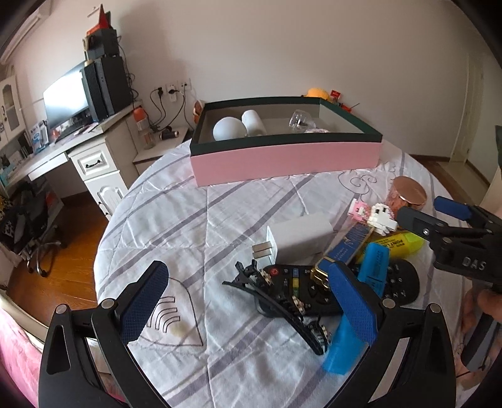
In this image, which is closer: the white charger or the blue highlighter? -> blue highlighter
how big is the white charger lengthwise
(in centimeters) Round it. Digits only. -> 7
